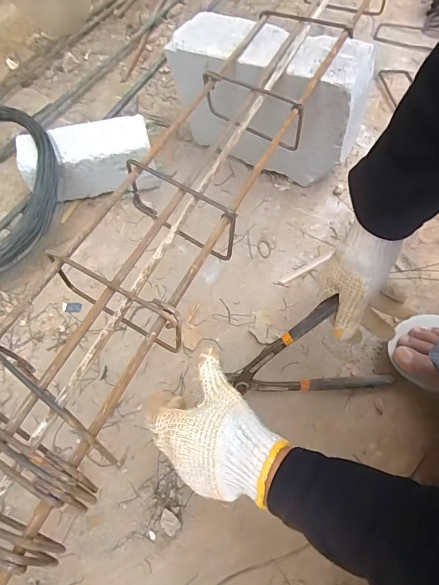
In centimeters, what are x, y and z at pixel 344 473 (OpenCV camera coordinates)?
(10.2, 14.7, 30.8)

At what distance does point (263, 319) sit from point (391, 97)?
56.6 cm

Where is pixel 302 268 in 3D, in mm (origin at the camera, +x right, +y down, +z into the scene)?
(127, -36, 589)

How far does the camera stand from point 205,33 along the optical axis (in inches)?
22.73

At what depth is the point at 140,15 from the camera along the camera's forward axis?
35.71 inches

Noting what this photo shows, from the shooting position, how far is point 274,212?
0.646 meters

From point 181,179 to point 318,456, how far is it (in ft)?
1.721

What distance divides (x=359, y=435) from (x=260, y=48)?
1.727 ft

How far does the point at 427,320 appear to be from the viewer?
0.507m

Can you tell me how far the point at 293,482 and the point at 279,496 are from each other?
16 mm

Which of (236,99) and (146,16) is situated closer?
(236,99)

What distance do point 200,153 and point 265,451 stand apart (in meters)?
0.584

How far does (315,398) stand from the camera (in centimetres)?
49.8

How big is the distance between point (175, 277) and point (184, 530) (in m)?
0.335

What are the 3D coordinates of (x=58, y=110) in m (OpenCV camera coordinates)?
(-0.314, -0.356, 0.765)

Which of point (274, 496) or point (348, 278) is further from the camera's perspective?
point (348, 278)

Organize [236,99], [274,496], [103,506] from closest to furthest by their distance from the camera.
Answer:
[274,496] → [103,506] → [236,99]

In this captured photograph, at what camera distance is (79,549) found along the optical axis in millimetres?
410

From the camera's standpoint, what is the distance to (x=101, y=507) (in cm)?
43.4

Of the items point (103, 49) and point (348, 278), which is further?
point (103, 49)

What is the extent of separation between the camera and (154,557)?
0.414m

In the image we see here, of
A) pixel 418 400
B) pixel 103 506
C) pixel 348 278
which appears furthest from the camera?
pixel 418 400

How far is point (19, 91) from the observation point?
78.5 centimetres
